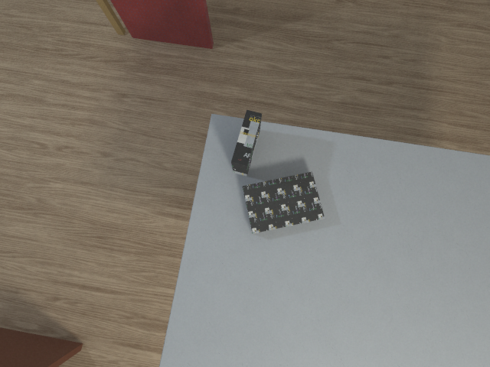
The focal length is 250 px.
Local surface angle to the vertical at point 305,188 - 90 deg
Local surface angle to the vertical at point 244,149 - 90 deg
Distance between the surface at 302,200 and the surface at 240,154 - 241 mm
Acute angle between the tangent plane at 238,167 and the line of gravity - 1 deg
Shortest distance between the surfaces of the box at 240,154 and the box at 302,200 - 33 mm
